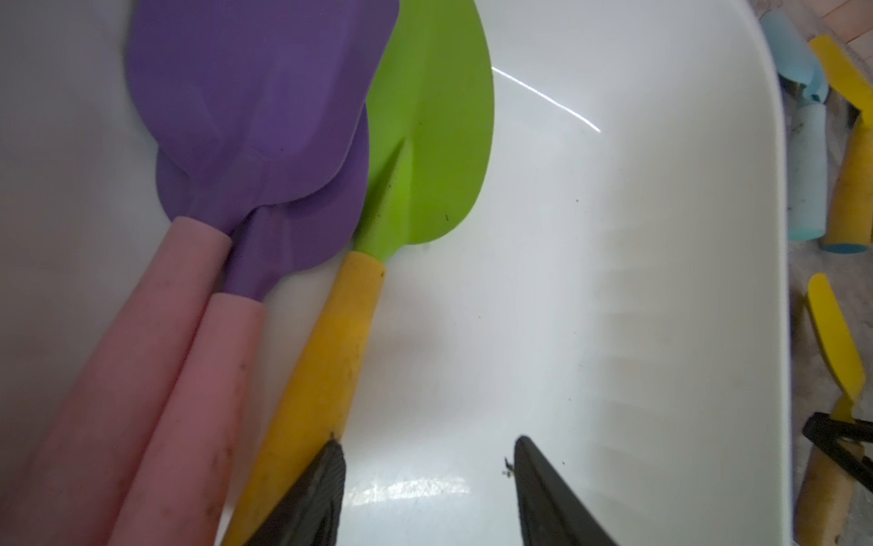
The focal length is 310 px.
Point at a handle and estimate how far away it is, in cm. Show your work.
Position in the image: (310, 416)
Opposite edges: (283, 395), (346, 422)
Span in the image = √((346 - 283)² + (422 - 395)²) = 69 px
Real span ≈ 2.1 cm
Distance from the camera = focal length · real span / span in the image = 310 · 2.1 / 69 = 9.4 cm
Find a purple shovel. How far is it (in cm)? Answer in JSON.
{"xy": [250, 76], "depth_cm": 10.6}
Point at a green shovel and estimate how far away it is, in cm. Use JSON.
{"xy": [432, 92], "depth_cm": 10.2}
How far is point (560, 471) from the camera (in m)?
0.153
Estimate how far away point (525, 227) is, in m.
0.152
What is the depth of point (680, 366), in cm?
13.4
